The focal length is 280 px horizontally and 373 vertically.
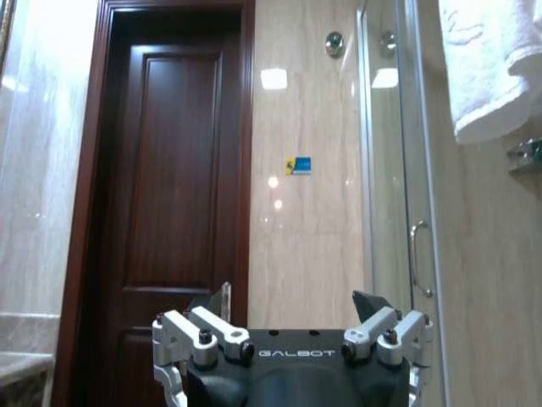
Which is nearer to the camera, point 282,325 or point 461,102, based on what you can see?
point 461,102

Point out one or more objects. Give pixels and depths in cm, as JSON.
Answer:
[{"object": "small blue sticker", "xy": [297, 164], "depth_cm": 124.8}]

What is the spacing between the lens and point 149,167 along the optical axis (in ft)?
4.505

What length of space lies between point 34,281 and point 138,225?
45.0cm

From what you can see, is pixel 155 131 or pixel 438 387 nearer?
pixel 438 387

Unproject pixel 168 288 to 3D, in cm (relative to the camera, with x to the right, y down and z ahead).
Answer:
(-48.9, 28.3, 127.7)

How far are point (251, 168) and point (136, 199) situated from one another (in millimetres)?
587

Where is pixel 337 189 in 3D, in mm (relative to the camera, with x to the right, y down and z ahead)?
(285, -60, 1226)

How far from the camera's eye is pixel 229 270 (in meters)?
1.280

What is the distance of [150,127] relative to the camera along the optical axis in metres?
1.406

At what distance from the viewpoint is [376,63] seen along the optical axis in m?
1.253

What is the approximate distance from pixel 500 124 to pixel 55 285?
1.594 metres

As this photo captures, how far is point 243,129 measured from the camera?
1276 millimetres

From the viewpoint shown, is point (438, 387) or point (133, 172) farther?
point (133, 172)

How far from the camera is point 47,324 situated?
1.145 m

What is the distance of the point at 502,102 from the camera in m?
0.534

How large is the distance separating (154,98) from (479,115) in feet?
4.546

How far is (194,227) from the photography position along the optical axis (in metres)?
1.321
